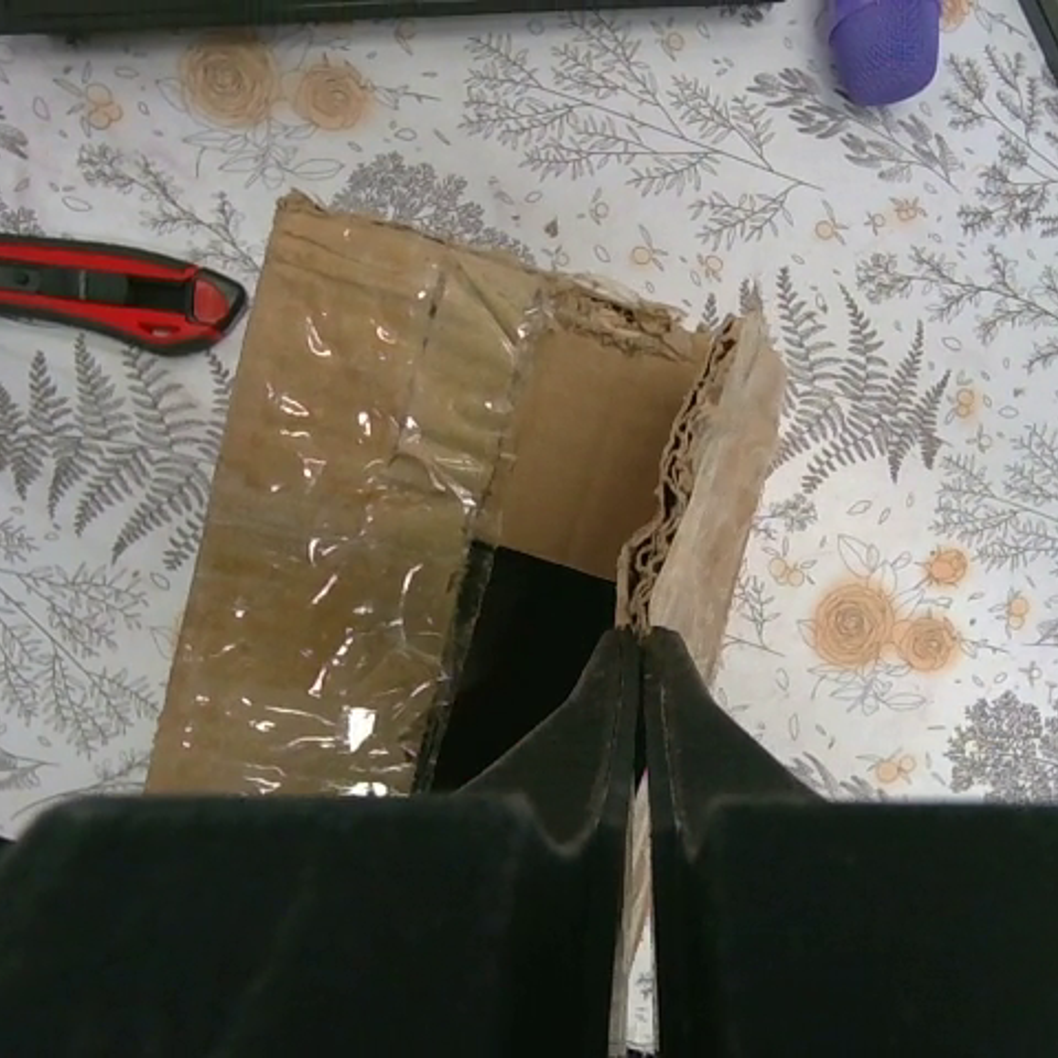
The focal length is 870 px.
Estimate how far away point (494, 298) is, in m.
0.168
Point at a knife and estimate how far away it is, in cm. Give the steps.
Position in the image: (155, 303)
Endpoints: (84, 327), (101, 245)
Span in pixels = √((101 - 84)² + (327 - 245)²) = 84 px
Actual span ≈ 3.3 cm
Depth = focal length · actual span / span in pixels = 870 · 3.3 / 84 = 34.2 cm
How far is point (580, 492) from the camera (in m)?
0.178
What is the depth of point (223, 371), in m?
0.367
